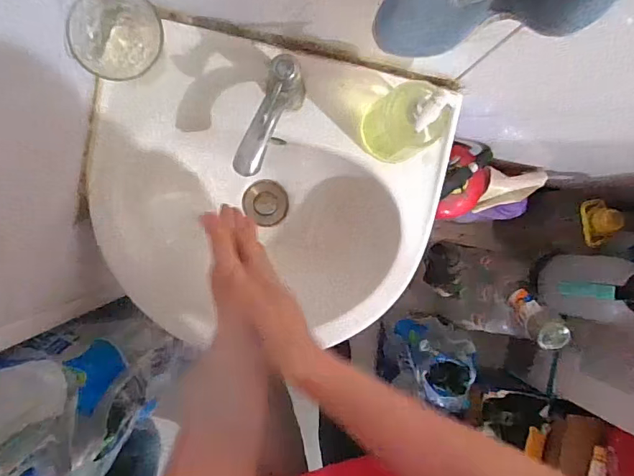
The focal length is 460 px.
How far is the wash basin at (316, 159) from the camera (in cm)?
59.1
